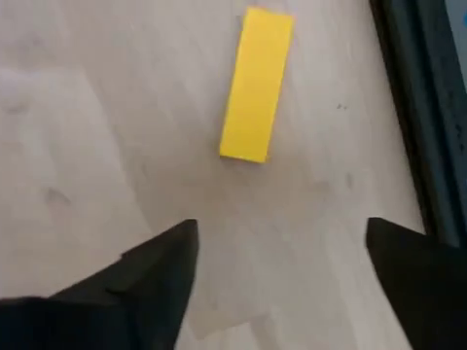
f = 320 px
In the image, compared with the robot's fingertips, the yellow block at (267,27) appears higher.
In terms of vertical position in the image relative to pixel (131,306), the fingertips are further up.
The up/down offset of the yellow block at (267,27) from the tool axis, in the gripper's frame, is 3 in up.
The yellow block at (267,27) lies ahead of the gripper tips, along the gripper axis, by 3 in.
